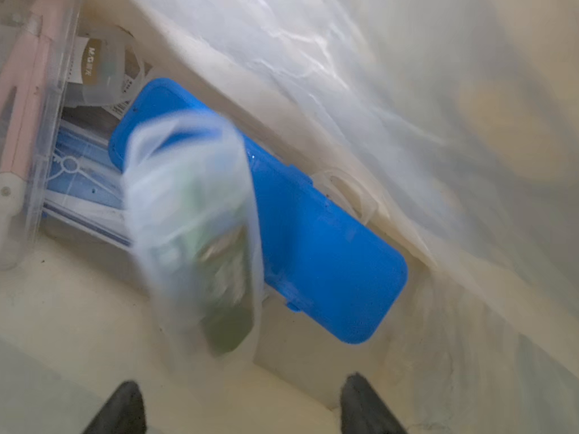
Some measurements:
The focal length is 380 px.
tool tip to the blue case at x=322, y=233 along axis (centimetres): 9
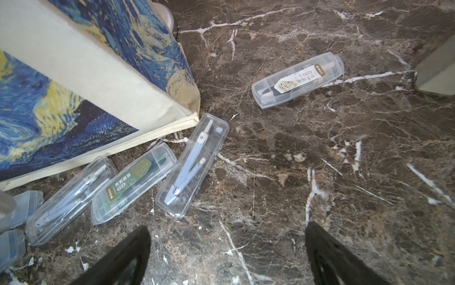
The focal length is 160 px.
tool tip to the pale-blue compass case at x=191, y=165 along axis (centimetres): 12
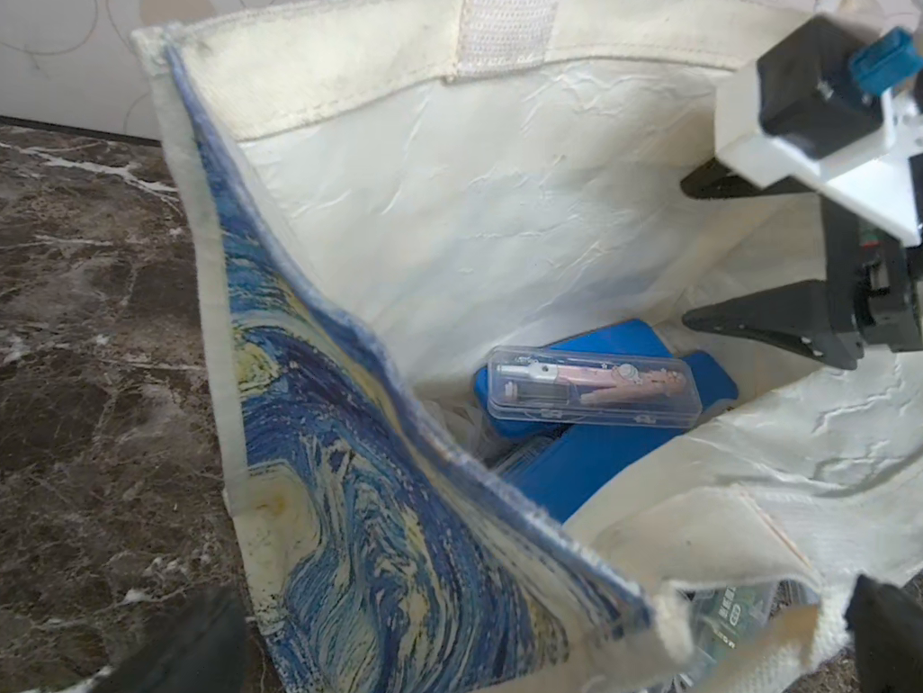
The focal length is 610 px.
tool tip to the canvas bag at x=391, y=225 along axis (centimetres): 15
